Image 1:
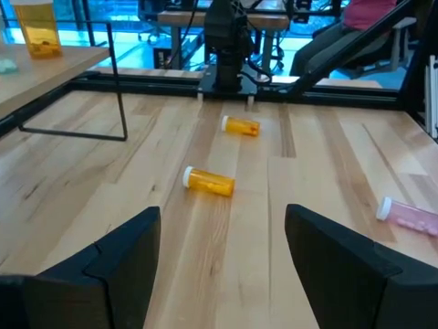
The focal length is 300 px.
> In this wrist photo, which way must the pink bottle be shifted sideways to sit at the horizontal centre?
Left
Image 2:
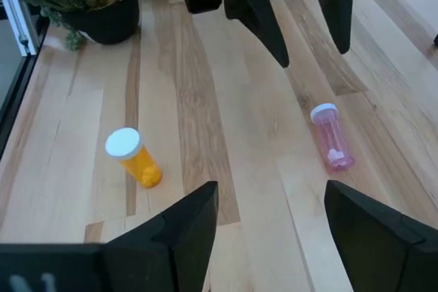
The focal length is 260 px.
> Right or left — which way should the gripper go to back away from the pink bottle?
Left
